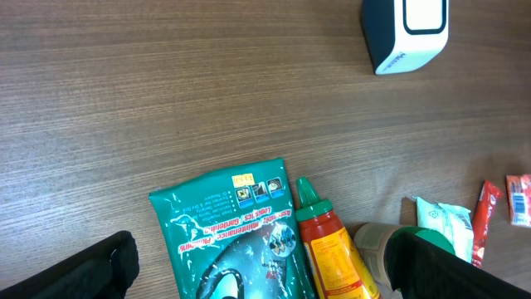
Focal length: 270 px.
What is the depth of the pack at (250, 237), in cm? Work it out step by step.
Physical span ~ 12.7 cm
Opposite edges: (170, 257), (297, 226)
Span in the image = sqrt((297 - 170)**2 + (257 - 226)**2) = 131 px
Depth = focal length * physical span / span in the image = 270 * 12.7 / 131 = 26.2 cm
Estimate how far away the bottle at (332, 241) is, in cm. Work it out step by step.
Physical span ~ 4.5 cm
Opposite edges: (307, 254), (347, 234)
Span in the image = sqrt((347 - 307)**2 + (254 - 234)**2) = 45 px
Depth = focal length * physical span / span in the image = 270 * 4.5 / 45 = 27.0 cm
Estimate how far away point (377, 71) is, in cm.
36.7
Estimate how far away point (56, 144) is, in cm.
25.0
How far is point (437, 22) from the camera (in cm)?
33.3
